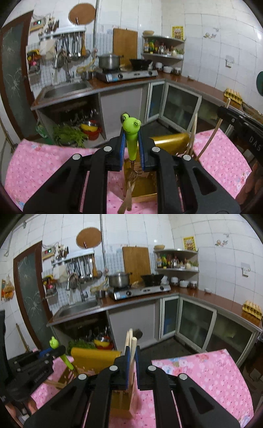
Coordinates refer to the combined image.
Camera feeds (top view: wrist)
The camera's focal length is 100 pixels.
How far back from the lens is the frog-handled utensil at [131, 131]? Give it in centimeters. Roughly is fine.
10 centimeters
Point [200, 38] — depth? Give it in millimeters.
1065 millimeters
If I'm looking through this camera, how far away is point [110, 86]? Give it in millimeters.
867 millimeters
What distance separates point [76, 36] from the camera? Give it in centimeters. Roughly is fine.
85 centimeters
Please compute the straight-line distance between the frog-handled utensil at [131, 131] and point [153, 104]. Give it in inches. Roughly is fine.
51 inches
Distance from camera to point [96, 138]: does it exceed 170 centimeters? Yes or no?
No
